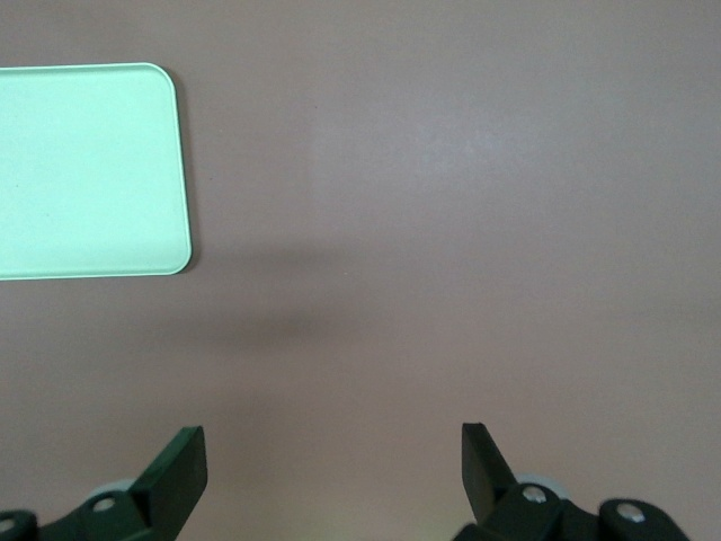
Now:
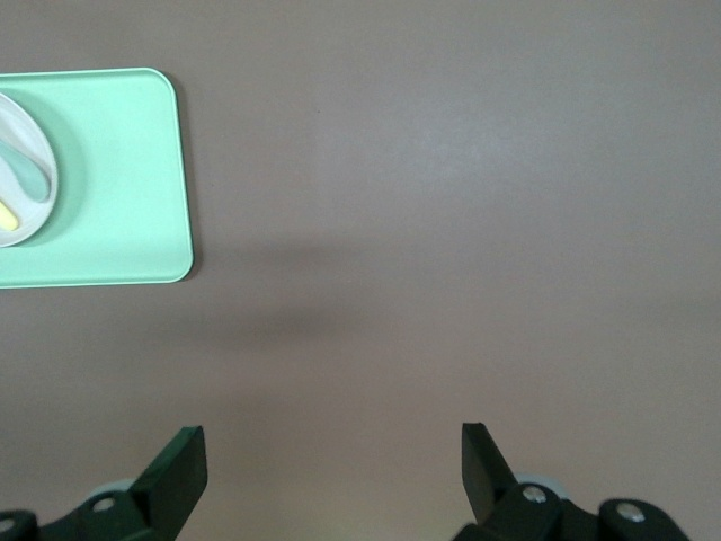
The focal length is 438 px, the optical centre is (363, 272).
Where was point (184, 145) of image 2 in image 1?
[182, 139]
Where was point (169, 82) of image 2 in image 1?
[168, 77]
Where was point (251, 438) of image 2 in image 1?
[248, 430]
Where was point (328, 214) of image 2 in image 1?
[324, 208]
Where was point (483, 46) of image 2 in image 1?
[476, 45]
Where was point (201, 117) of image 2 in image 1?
[199, 112]
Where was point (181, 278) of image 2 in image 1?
[180, 271]
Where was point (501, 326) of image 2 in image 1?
[494, 318]
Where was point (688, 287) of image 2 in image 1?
[674, 280]
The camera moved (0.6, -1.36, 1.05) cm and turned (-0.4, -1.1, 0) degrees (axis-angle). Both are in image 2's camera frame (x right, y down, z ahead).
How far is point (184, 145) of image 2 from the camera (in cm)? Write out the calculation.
Same point in image 1: (182, 139)
Lens distortion: small
Without the rotation = (182, 139) rotated by (0.4, 1.1, 0) degrees = (191, 137)
Shift in y = 137 - 145 = -8 px, too small to triangulate
Depth: about 54.7 cm
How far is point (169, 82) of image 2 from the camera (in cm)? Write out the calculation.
Same point in image 1: (168, 77)
Lens distortion: small
Without the rotation = (168, 77) rotated by (0.4, 1.1, 0) degrees = (177, 75)
Shift in x = 177 - 169 = 8 px, too small to triangulate
Depth: about 52.4 cm
